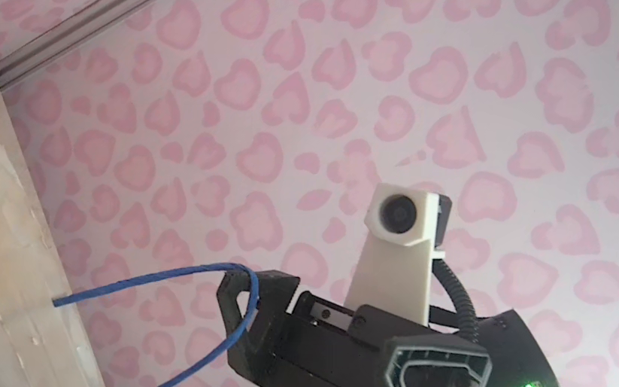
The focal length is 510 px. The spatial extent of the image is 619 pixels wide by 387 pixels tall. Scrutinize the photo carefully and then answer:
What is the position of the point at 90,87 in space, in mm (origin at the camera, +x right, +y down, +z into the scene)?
(-362, -164, 781)

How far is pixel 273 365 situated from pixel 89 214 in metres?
0.60

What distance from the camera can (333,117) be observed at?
0.77 m

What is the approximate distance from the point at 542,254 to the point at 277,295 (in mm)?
564

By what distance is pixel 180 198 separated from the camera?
789 mm

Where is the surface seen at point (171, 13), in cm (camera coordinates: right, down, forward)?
(-21.7, -26.1, 76.6)

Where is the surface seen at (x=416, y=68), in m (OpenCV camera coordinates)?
(0.135, -0.160, 0.763)

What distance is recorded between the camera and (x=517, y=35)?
756 mm

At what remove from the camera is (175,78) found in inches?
30.45

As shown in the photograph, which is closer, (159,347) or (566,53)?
(566,53)

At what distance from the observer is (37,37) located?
74.2 cm

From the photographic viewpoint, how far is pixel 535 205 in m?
0.77

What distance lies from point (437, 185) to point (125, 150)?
475 mm

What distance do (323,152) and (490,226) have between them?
244 mm

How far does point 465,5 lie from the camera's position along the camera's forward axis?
75.5 cm

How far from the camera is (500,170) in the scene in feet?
2.53

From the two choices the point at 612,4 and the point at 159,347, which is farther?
the point at 159,347

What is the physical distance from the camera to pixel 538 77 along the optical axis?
2.491 feet

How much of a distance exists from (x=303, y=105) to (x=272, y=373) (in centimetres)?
51.3

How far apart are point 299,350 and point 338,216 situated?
0.47m
